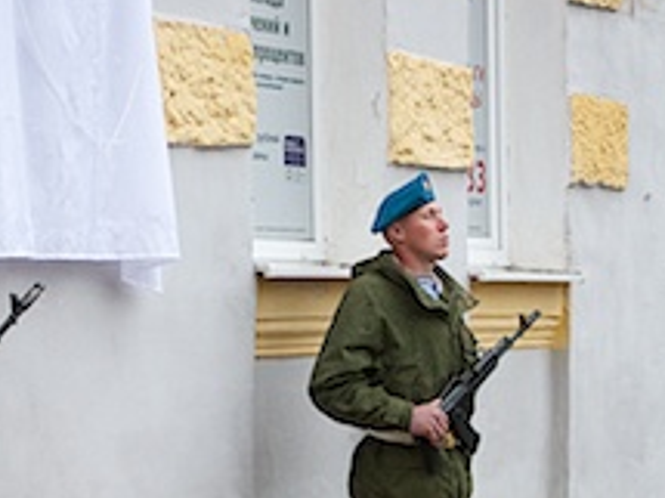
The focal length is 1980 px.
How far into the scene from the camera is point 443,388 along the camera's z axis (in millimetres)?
6992

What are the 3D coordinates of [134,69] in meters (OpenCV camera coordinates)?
(-0.64, -0.58, 6.40)

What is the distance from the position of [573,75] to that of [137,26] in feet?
11.1

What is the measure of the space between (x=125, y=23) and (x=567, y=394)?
11.4ft

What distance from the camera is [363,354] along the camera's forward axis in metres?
6.80

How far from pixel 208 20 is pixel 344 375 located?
135 cm

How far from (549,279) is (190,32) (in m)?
2.69

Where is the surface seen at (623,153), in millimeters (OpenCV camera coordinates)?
(1385, -456, 9617)

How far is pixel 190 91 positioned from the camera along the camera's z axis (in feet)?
22.5

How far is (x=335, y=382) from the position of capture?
22.2 feet

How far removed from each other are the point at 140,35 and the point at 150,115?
10.2 inches

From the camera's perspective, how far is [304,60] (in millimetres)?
8111

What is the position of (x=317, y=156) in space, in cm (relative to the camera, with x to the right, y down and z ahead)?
(-6, -38, 807)

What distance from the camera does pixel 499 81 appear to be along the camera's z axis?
937 centimetres

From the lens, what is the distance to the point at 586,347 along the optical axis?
9.22 metres

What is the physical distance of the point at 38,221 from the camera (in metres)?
6.06

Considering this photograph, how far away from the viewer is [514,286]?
29.3 ft

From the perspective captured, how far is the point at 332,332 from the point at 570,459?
2.52 meters
